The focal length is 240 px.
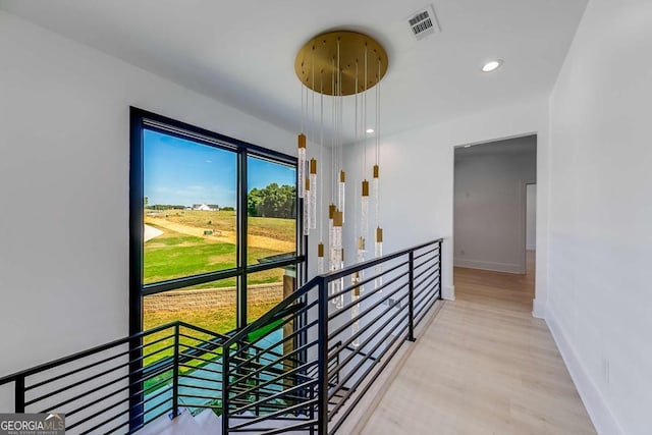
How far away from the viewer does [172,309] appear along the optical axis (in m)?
2.69

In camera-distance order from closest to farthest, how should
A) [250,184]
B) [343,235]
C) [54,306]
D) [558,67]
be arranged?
[54,306], [558,67], [250,184], [343,235]

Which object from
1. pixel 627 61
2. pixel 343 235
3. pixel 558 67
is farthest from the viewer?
pixel 343 235

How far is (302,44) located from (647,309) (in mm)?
2618

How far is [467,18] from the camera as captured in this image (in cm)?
178

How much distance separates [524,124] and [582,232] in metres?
2.02

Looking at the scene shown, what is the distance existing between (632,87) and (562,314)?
79.7 inches

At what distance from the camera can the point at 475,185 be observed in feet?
19.3

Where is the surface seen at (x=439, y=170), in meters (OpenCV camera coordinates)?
(1.82, -0.75, 3.86)

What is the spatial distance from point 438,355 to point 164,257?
2.94 m

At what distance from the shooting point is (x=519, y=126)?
3.21 m

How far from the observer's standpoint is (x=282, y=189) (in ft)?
13.6

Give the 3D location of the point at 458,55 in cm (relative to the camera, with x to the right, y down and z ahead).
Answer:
(120, -147, 218)

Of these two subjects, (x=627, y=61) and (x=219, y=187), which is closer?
(x=627, y=61)

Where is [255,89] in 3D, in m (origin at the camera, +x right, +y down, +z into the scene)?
(-0.81, -1.47, 2.76)

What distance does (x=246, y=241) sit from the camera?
342cm

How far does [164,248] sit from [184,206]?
1.66 ft

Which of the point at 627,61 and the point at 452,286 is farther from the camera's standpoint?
the point at 452,286

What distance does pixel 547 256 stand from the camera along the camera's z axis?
2936 mm

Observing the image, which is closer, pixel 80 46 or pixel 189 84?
pixel 80 46

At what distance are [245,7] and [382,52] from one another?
3.69ft

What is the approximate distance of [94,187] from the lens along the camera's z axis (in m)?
2.07

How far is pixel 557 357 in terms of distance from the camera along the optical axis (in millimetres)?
2148
